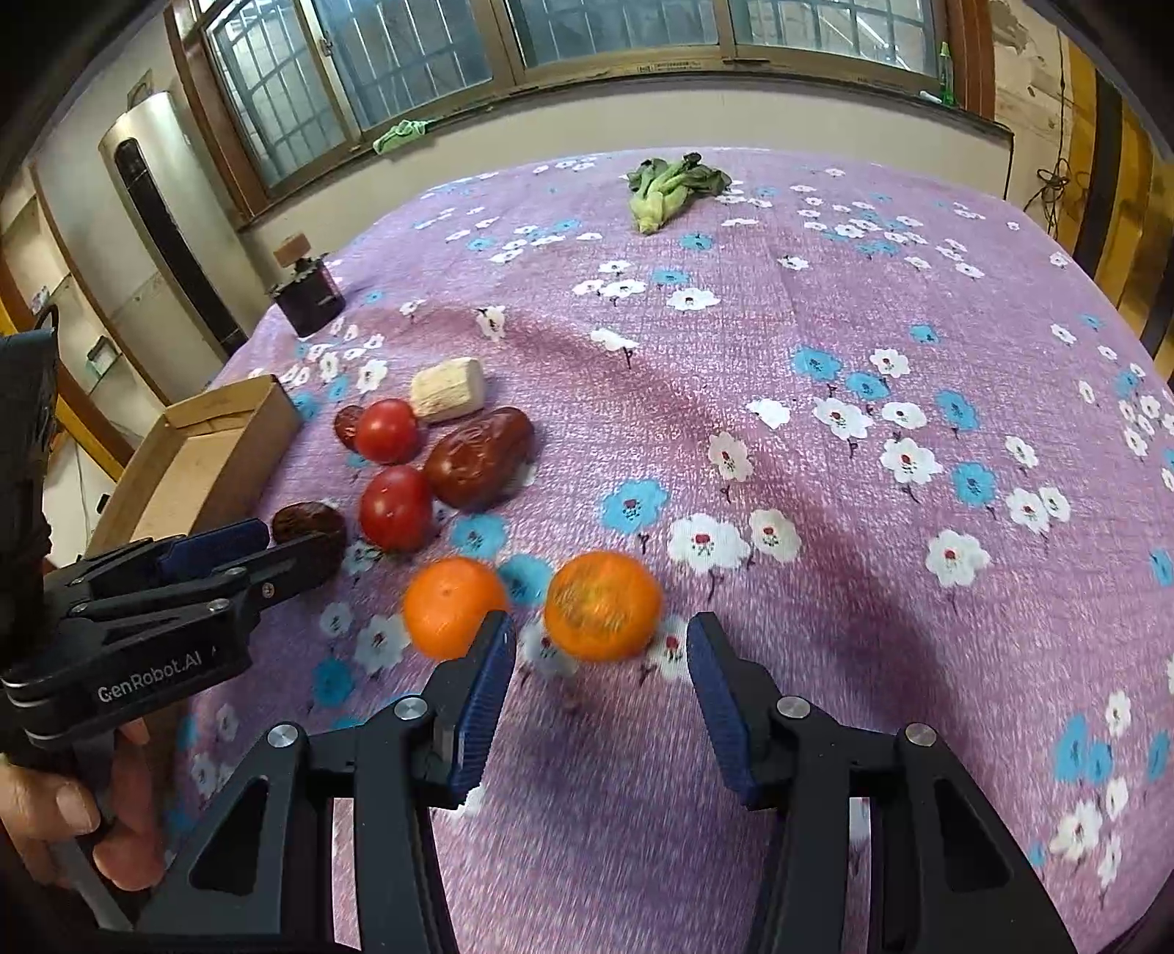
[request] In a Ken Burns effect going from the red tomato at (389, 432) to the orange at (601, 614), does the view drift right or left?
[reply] right
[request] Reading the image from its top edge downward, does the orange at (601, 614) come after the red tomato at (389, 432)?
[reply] yes
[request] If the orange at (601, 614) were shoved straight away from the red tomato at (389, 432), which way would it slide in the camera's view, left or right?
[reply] right
